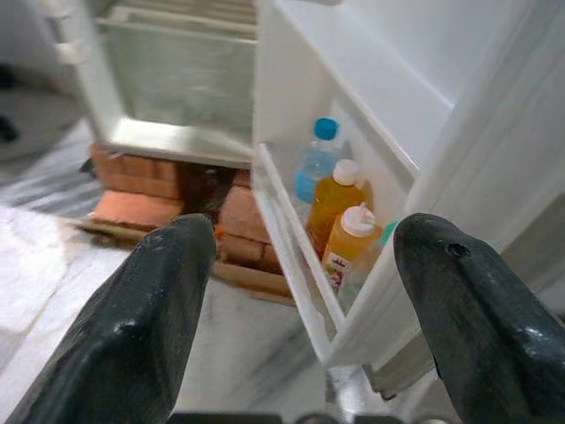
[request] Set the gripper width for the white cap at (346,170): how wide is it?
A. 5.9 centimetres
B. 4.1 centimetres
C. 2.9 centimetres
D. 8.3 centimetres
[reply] C
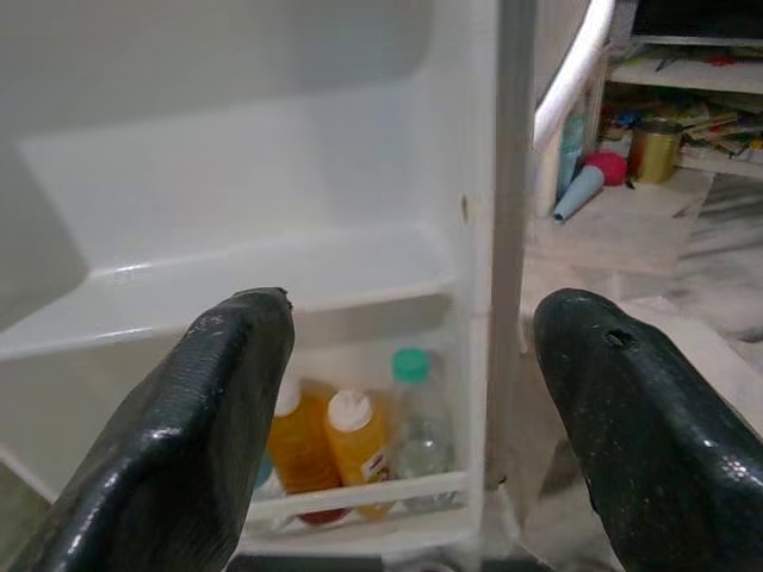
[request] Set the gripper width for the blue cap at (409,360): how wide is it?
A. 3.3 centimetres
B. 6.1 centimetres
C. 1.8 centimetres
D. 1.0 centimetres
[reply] A
